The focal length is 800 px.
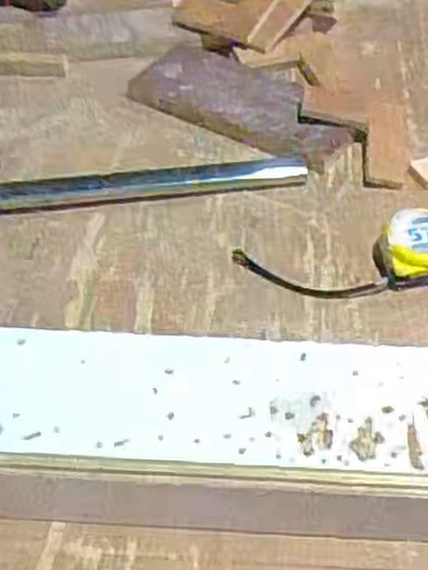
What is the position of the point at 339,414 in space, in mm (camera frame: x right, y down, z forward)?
(86, 89, 547)

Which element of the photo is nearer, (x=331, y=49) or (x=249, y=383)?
(x=249, y=383)

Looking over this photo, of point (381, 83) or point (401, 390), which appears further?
point (381, 83)

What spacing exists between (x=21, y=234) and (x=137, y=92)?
225mm

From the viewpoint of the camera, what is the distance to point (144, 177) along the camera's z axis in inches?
28.94

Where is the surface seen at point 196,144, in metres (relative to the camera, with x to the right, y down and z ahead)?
(-0.016, -0.137, 0.781)

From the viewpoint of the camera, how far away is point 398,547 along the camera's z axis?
0.50 meters

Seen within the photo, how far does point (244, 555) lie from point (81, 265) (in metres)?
0.29

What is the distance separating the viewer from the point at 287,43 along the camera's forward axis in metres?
0.87

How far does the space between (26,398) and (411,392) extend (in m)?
0.27

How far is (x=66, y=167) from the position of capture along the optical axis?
76.8 centimetres

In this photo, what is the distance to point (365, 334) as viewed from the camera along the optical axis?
2.036 feet

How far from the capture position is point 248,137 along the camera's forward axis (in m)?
0.77

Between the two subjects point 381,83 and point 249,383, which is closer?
point 249,383

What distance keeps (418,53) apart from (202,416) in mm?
548

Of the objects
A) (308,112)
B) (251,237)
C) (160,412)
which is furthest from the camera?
(308,112)

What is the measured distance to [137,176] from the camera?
736 millimetres

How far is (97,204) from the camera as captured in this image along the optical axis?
0.72 meters

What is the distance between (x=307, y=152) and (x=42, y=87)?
0.30 meters

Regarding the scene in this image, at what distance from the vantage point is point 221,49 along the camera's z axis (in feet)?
2.86

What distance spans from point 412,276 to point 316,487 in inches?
9.09

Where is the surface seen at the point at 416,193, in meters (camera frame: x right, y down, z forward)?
(0.187, -0.085, 0.732)

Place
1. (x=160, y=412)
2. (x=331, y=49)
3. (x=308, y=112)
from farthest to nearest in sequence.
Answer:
(x=331, y=49)
(x=308, y=112)
(x=160, y=412)
